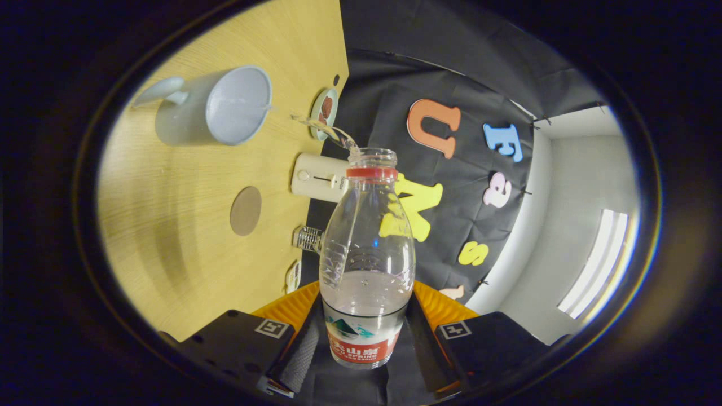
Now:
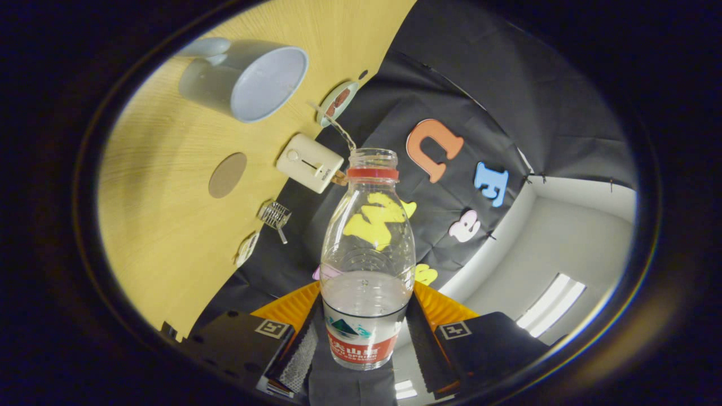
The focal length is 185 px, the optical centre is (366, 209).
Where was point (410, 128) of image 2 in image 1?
[405, 114]
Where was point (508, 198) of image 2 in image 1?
[526, 149]
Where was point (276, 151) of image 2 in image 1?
[287, 176]
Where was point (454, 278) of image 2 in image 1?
[507, 246]
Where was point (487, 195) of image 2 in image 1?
[505, 154]
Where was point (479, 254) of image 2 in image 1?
[522, 214]
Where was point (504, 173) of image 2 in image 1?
[511, 127]
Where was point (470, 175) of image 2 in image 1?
[481, 139]
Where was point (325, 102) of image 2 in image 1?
[313, 115]
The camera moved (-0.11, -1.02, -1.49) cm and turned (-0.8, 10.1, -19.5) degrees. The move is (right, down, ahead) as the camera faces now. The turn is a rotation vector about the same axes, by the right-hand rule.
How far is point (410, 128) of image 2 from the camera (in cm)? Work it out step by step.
Match in image 1: (405, 114)
Lens distortion: too large to triangulate
Estimated depth ~ 80.1 cm
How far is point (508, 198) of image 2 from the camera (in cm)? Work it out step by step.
Match in image 1: (526, 149)
Lens distortion: too large to triangulate
Estimated depth ~ 111.1 cm
